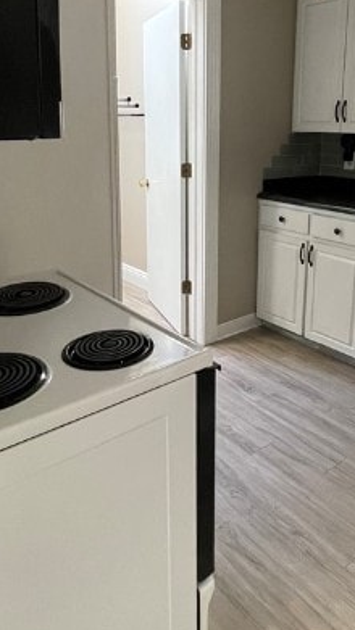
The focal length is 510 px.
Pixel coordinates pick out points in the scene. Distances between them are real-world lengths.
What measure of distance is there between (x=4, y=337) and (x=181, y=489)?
485mm

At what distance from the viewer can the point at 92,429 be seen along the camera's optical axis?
3.02ft

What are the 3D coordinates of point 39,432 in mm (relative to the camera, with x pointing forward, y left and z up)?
(855, 210, -172)

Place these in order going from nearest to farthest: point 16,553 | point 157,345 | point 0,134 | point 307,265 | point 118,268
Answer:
1. point 0,134
2. point 16,553
3. point 157,345
4. point 118,268
5. point 307,265

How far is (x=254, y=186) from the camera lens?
326cm

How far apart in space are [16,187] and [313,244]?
1.93 m

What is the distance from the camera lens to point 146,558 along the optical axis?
3.64 ft

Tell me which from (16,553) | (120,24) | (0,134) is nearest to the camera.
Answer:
(0,134)

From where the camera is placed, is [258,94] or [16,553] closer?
[16,553]

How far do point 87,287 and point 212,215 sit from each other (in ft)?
6.01

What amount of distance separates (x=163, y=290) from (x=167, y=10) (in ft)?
6.14

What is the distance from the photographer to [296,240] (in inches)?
121

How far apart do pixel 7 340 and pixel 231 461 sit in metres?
1.42

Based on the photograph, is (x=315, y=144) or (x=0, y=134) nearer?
(x=0, y=134)

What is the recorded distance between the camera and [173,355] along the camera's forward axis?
104 centimetres

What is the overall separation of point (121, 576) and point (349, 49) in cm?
292

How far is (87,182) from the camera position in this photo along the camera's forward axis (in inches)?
65.5

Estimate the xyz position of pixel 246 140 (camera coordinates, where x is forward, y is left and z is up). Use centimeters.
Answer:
(311, -44, 113)

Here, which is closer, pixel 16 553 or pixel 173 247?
pixel 16 553

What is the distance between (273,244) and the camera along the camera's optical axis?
10.7 feet

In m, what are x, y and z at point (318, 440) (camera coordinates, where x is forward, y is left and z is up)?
(2.39, -0.65, -0.55)

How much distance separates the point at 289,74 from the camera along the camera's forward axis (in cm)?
318

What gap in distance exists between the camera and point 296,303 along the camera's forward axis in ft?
10.5
